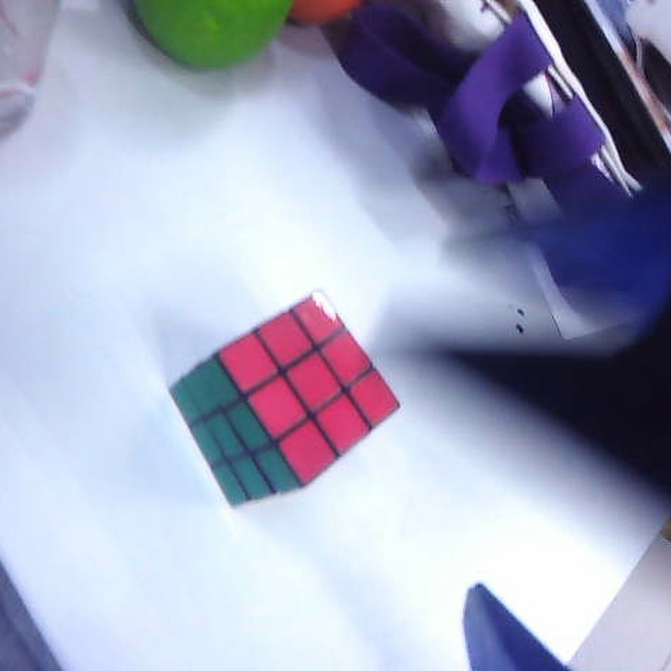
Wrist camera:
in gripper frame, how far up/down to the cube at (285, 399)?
0.049 m down
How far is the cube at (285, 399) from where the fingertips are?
About 0.132 m
